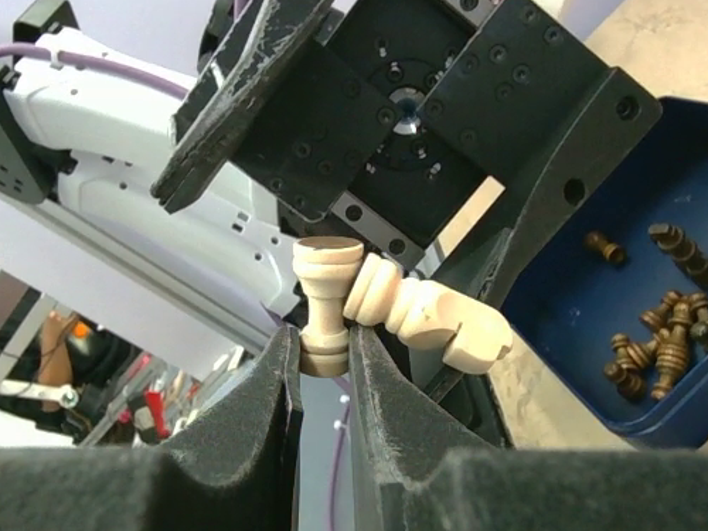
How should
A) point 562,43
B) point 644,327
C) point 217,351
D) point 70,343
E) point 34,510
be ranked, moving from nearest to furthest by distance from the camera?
point 34,510 → point 562,43 → point 644,327 → point 217,351 → point 70,343

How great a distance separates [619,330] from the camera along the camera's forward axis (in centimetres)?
41.1

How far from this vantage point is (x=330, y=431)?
0.624 m

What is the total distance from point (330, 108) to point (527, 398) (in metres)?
0.311

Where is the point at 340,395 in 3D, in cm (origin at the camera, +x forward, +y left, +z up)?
(64.8, 1.5, -13.7)

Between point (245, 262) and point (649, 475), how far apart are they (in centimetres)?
43.4

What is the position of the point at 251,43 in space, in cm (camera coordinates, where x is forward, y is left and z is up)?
(15.6, 2.6, 5.7)

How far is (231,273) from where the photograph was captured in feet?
1.536

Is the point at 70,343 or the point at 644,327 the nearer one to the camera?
the point at 644,327

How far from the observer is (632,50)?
23.17 inches

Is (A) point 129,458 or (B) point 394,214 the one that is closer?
(A) point 129,458

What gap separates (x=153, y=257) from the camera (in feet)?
2.641

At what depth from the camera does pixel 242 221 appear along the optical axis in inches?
17.54

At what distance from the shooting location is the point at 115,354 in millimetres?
1758

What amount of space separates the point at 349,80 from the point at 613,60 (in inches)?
19.33

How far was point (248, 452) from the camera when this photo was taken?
2.89 inches

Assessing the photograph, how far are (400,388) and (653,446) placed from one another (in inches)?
9.90

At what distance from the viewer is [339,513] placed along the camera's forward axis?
0.529 meters

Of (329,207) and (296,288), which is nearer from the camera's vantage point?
(329,207)

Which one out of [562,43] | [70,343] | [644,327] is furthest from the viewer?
[70,343]

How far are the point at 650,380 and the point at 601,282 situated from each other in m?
0.098

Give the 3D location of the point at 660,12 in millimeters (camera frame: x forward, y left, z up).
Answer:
(588, -288, 239)

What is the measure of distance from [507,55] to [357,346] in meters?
0.123
